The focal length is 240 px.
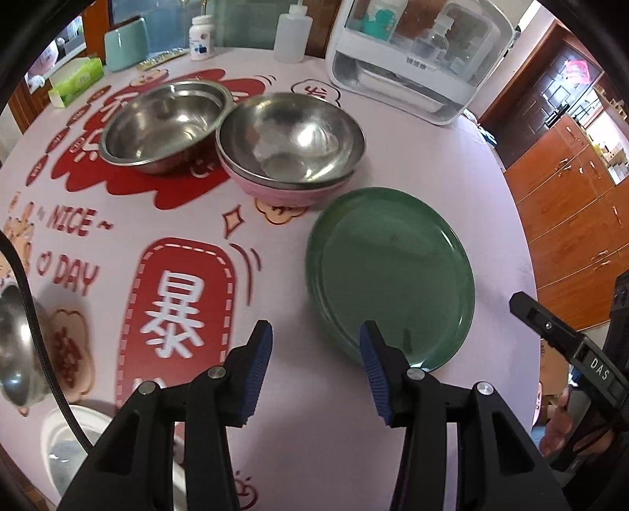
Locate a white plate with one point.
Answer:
[63, 444]

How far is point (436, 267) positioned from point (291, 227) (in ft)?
0.488

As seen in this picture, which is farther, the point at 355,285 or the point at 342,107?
the point at 342,107

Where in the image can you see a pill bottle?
(201,37)

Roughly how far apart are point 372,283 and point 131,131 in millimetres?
317

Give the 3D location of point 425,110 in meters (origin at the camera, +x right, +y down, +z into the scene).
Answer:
(0.200, -0.277, 0.328)

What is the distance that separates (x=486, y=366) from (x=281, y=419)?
22.6 cm

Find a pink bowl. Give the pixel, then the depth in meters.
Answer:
[283,195], 0.165 meters

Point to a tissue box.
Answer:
(77, 80)

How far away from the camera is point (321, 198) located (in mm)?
187

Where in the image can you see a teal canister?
(125, 45)

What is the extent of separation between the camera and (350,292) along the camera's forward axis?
0.643 ft

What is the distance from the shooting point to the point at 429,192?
0.273 m

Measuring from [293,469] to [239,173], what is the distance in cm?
22.9

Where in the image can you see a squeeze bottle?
(291,31)

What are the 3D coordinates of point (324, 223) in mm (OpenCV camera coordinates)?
(10, -36, 200)

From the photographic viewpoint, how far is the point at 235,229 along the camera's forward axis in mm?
202

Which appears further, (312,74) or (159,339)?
(312,74)

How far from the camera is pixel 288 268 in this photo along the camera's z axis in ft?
0.657

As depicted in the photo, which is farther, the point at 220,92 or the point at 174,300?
the point at 220,92

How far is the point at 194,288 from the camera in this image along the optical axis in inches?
6.98

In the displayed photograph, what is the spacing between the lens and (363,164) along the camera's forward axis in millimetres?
263

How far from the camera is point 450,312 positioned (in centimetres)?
20.5
